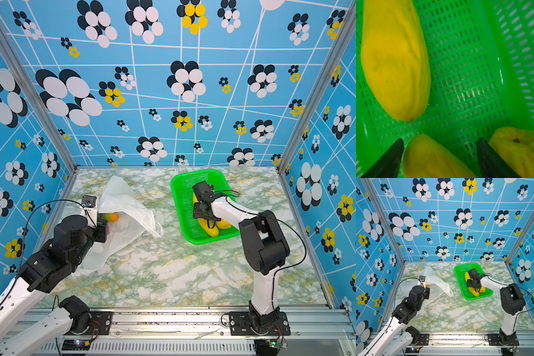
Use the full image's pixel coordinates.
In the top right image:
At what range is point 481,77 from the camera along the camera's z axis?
128 millimetres

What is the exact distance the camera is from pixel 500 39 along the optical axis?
118 millimetres

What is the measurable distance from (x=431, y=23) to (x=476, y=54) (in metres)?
0.068

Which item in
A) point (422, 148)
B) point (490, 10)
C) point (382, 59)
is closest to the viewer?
point (382, 59)

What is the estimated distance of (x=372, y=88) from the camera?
7.8 cm

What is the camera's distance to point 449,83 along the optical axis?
0.421 feet

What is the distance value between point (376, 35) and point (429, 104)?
87 mm

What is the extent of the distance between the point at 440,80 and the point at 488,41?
0.074 m

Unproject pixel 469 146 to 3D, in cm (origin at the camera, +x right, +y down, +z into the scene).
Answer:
(3.1, 6.9, 13.1)

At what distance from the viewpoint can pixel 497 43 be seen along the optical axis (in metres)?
0.123

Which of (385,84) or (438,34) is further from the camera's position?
(438,34)

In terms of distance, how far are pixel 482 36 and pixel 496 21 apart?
19 millimetres

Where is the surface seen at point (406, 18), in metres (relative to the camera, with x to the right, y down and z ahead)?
(-0.030, -0.052, 0.074)

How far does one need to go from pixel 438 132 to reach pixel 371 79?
95 mm

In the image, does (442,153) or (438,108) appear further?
(438,108)

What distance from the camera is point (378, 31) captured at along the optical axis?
71 millimetres

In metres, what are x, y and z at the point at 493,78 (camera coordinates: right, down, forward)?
(0.061, -0.012, 0.127)

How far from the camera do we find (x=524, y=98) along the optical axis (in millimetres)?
116

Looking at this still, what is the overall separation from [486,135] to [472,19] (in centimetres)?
13.9

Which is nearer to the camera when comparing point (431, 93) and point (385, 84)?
point (385, 84)

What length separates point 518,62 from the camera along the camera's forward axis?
110 millimetres

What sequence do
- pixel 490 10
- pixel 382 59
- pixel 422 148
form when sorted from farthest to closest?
pixel 490 10 → pixel 422 148 → pixel 382 59

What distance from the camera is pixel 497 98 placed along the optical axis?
0.420 ft
